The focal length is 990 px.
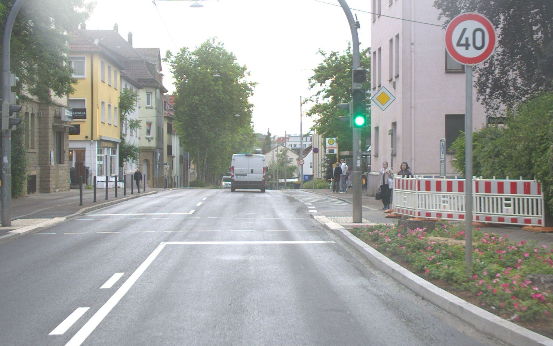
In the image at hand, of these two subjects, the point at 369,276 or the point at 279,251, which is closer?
the point at 369,276

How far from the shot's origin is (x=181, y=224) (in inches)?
879

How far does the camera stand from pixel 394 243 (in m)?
15.7

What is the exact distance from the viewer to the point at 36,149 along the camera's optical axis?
4317 cm

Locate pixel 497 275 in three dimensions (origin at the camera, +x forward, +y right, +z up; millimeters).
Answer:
(11444, 2587, -1218)

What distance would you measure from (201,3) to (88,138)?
1310 inches

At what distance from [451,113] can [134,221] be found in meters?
18.9

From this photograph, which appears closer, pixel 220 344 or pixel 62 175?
pixel 220 344

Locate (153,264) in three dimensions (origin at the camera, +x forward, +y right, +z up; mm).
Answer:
(13745, -1692, -1309)

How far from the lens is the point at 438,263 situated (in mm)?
12493

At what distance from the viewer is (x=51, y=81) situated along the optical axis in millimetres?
43167

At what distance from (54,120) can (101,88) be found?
643 inches

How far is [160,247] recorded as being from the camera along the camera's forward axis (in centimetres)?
1621

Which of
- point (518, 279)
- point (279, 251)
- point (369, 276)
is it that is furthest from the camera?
point (279, 251)

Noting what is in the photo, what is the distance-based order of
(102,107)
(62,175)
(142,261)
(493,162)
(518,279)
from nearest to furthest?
(518,279) < (142,261) < (493,162) < (62,175) < (102,107)

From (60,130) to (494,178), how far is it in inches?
1294

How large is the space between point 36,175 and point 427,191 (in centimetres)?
2444

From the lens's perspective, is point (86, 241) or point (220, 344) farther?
point (86, 241)

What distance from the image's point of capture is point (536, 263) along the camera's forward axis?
469 inches

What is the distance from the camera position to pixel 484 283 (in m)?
10.2

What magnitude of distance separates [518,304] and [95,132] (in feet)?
192

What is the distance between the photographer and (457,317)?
9.34 m

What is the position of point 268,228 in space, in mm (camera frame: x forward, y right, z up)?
(20780, -138, -1236)
